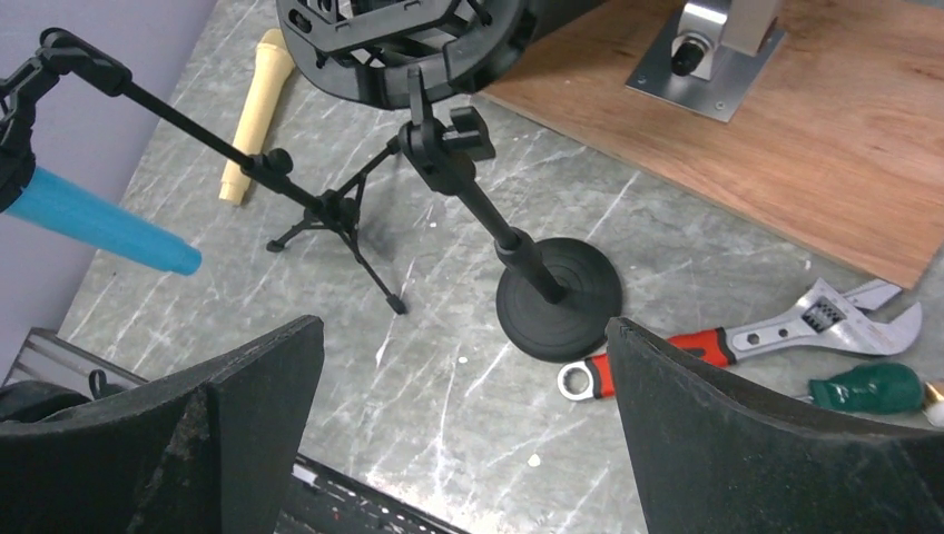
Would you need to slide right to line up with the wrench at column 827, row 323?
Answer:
yes
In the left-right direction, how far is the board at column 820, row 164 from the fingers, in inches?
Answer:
10.7 right
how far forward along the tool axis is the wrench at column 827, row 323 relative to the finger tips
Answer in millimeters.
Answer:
108
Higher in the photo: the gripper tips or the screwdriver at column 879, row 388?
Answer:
the gripper tips
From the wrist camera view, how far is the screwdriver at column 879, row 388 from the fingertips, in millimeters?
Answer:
315
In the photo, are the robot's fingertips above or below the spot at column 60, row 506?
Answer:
above
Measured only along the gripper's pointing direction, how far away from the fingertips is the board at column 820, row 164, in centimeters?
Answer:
22.2
